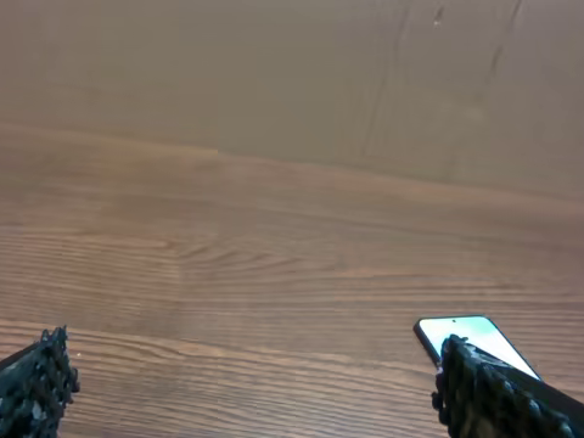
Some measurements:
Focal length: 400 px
The distance separating point (46, 226) and the brown wall at (231, 73) is roughly 0.327 meters.
The distance separating point (288, 196) and point (40, 105) is roughly 0.405 meters.
The distance separating point (583, 61) and point (293, 228) is roughly 0.479 meters.
The distance separating point (20, 264) and point (383, 406) is roughly 0.323 meters.
Point (293, 228) appears at a camera distance of 0.463 meters.
